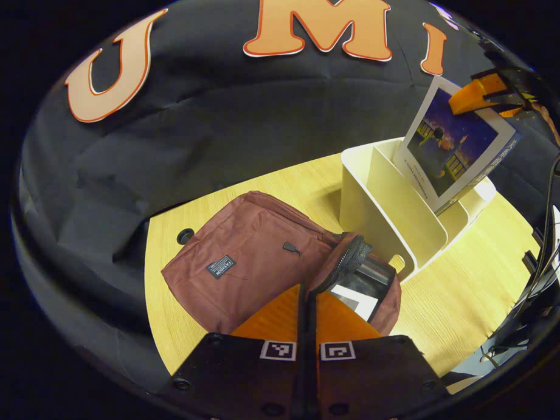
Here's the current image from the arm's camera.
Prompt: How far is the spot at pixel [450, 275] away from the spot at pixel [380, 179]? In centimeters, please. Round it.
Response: Approx. 29 cm.

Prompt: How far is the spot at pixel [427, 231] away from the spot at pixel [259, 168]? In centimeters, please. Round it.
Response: Approx. 46 cm.

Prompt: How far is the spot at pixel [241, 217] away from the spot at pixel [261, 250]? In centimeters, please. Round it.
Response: Approx. 8 cm.

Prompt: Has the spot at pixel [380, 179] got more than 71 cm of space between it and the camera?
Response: No.

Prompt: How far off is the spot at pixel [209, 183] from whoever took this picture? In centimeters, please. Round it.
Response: Approx. 53 cm.

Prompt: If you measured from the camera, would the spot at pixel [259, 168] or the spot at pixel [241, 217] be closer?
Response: The spot at pixel [241, 217].

